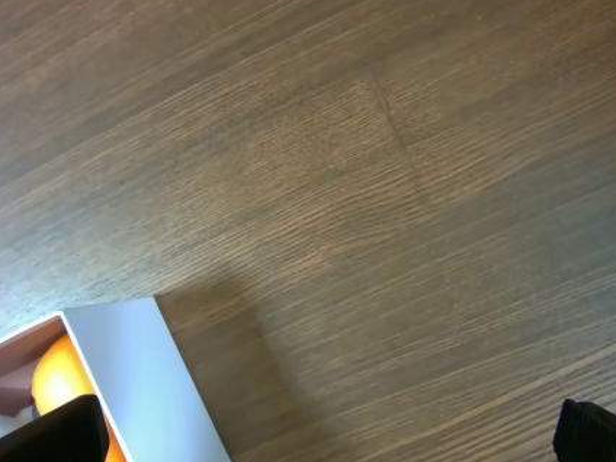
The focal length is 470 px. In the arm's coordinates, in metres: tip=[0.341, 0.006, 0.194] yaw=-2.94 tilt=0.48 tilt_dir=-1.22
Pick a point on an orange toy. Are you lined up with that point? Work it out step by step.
Orange toy: at (61, 384)
Going straight down, the gripper lands at: (368, 316)
Offset right in the image ≈ -0.164 m
Offset up in the image ≈ -0.033 m
Image right, in the arm's axes = (cos(yaw), sin(yaw)) = (cos(-2.94), sin(-2.94)) = (-0.980, -0.200)
Image up, in the arm's axes = (-sin(yaw), cos(yaw)) = (0.200, -0.980)
Move = offset right · image right + offset up · image up = -0.164 · (-0.980, -0.200) + (-0.033) · (0.200, -0.980) = (0.154, 0.065) m
New position = tip + move = (0.341, 0.006) + (0.154, 0.065) = (0.495, 0.071) m
Length of the move = √(0.154² + 0.065²) = 0.167 m
Lined up (within 0.02 m)? 0.167 ≥ 0.02, so no
